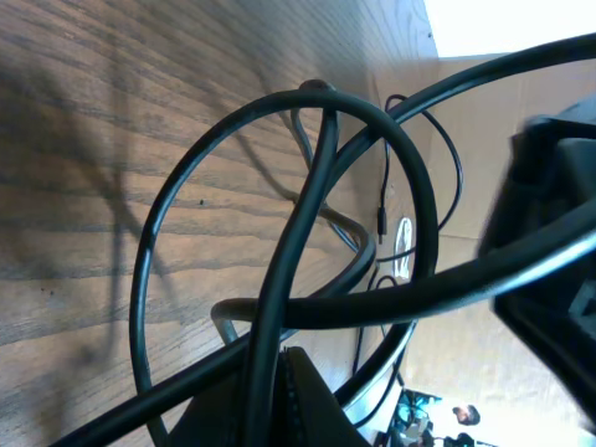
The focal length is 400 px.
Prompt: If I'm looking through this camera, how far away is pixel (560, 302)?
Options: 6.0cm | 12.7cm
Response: 12.7cm

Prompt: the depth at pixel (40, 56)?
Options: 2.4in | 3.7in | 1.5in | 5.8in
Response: 3.7in

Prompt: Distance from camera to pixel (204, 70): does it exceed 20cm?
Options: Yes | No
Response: No

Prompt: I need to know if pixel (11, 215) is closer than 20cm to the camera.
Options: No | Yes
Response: Yes

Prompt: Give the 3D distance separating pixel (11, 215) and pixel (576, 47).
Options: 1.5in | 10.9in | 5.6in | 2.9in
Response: 5.6in

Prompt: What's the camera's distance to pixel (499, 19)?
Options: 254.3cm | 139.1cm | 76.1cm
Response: 76.1cm

